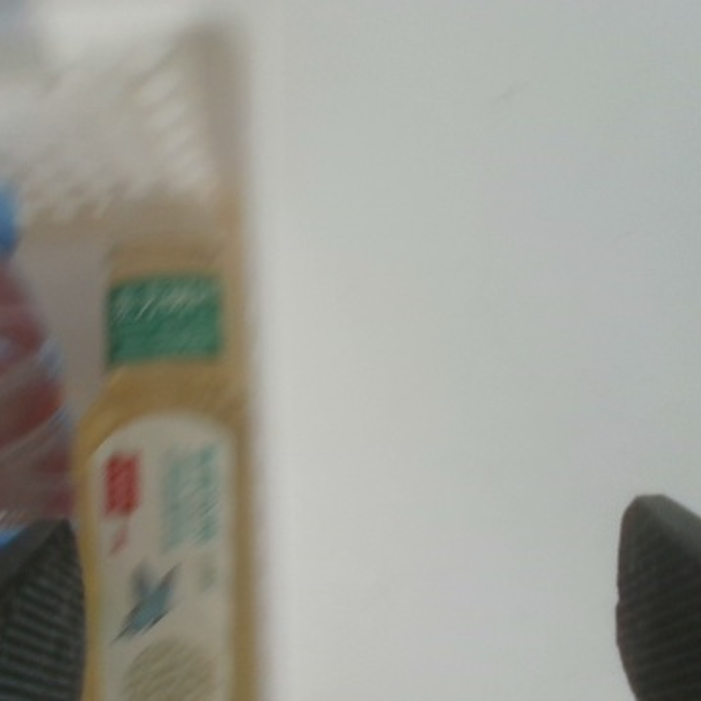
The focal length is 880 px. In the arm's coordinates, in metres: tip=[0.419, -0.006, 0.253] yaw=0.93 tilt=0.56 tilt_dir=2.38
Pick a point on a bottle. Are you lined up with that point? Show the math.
Bottle: pixel (162, 429)
Going straight down, the gripper lands at: (303, 543)
Gap right in the image ≈ -0.043 m
Gap up in the image ≈ 0.036 m
Image right, in the arm's axes = (cos(yaw), sin(yaw)) = (cos(0.93), sin(0.93)) = (0.598, 0.802)
Image up, in the arm's axes = (-sin(yaw), cos(yaw)) = (-0.802, 0.598)
Move = gap right · image right + gap up · image up = -0.043 · (0.598, 0.802) + 0.036 · (-0.802, 0.598) = (-0.055, -0.013) m
Target = tip + move = (0.419, -0.006) + (-0.055, -0.013) = (0.364, -0.019) m
Length of the move = √((-0.055)² + (-0.013)²) = 0.057 m
Lined up (within 0.02 m)? 0.057 ≥ 0.02, so no
